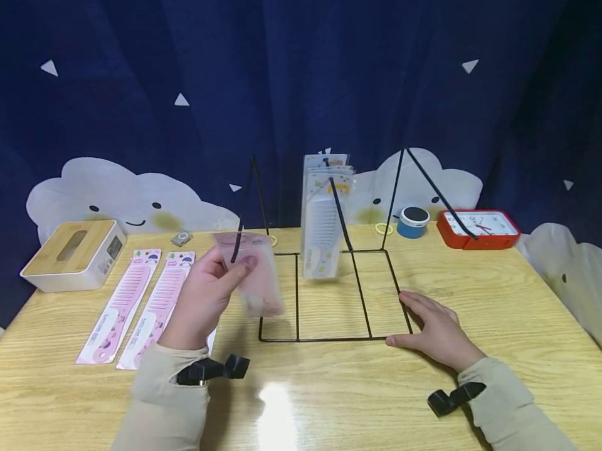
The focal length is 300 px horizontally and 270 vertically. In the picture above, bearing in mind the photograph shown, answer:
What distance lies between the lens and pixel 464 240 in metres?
0.64

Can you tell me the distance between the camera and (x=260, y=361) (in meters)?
0.48

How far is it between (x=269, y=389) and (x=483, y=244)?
521mm

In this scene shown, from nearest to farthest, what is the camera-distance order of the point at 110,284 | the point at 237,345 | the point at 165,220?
the point at 237,345, the point at 110,284, the point at 165,220

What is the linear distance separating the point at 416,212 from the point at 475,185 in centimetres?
13.7

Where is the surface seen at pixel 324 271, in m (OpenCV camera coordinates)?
(0.043, 0.093, 0.541)

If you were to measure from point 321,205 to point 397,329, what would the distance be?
27.7cm

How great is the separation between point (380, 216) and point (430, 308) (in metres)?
0.28

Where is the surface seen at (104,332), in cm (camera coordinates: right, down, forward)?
(-33.5, 20.3, 51.4)

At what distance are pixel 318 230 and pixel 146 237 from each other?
0.46 meters

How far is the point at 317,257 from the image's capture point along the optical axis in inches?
20.14

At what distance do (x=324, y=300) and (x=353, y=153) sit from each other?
314 millimetres

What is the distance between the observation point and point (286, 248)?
66.4cm

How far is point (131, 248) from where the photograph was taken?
669 mm

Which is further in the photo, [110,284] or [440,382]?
[110,284]

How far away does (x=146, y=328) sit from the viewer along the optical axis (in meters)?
0.52

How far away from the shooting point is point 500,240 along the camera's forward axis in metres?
0.63

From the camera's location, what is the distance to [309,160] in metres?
0.42

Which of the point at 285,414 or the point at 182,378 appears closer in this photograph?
the point at 182,378

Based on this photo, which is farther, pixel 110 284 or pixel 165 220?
pixel 165 220

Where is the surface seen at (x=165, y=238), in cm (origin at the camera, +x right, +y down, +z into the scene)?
(-31.4, 3.4, 69.6)

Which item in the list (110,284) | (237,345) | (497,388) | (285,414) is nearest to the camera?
(497,388)

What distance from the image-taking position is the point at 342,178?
38.8 cm
